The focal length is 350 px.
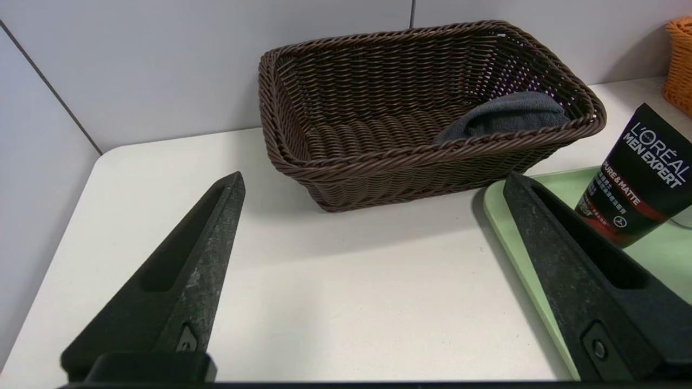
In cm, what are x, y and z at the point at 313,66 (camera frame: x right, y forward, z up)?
(-3.3, 39.4, 14.3)

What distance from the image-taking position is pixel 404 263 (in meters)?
0.320

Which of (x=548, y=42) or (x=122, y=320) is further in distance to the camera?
(x=548, y=42)

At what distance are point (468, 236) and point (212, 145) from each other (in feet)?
1.057

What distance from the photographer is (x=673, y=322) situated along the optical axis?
2.52 inches

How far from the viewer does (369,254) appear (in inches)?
12.91

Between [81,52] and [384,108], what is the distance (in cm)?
33.8

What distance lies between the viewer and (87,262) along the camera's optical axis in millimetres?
335

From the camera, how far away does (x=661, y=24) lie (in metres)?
0.448

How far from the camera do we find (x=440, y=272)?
312mm

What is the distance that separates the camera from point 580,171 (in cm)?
37.0

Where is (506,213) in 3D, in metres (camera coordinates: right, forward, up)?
(0.165, 0.349, -0.021)

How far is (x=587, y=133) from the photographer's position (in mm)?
288

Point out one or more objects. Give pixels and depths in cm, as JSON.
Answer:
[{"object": "black tube", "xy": [638, 172], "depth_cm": 25.3}, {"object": "grey cloth", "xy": [503, 113], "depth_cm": 32.0}, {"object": "dark basket", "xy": [379, 172], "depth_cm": 27.4}]

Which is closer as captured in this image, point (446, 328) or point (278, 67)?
point (446, 328)

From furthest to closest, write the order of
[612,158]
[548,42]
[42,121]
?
1. [548,42]
2. [42,121]
3. [612,158]

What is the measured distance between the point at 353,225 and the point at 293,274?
0.077m

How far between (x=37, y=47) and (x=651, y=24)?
71.7cm
